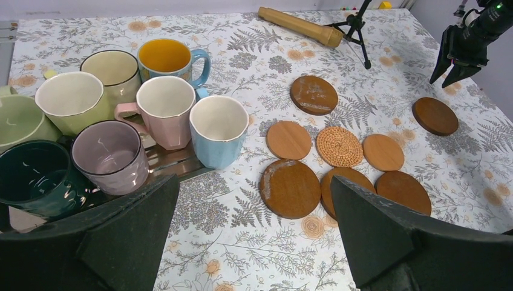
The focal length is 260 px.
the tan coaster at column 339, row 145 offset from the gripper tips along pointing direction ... 0.261 m.
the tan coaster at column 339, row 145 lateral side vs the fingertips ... Right.
